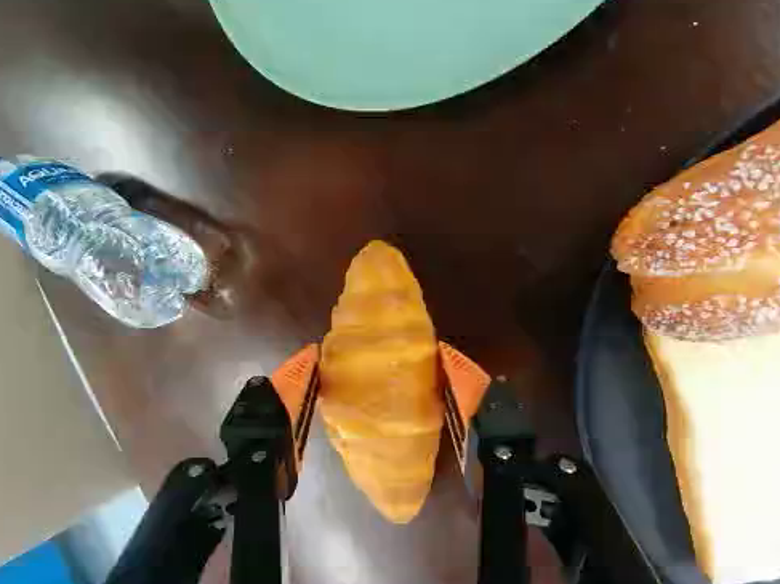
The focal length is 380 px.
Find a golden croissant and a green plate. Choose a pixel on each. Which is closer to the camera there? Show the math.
Golden croissant: pixel (381, 404), depth ≈ 16.5 cm
Green plate: pixel (370, 5), depth ≈ 19.1 cm
Comparison: 16.5 < 19.1
Closer: golden croissant
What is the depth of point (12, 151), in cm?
31.7
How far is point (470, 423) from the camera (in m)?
0.13
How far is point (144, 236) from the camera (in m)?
0.22
